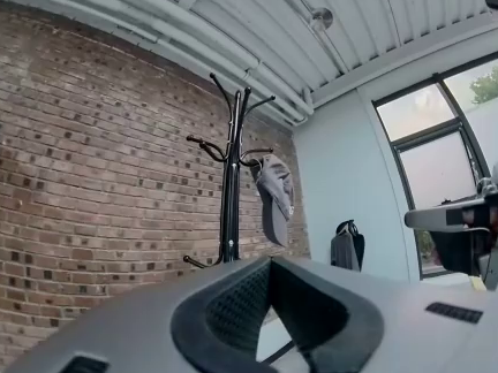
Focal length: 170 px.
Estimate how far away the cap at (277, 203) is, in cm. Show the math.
Actual span ≈ 28.1 cm
Endpoints: (268, 154), (285, 246)
Apparent span = √((285 - 268)² + (246 - 154)²) = 94 px
Depth = focal length · actual span / apparent span = 170 · 28.1 / 94 = 50.8 cm
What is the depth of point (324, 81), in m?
2.172
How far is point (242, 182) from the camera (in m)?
1.519
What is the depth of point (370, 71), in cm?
182.5
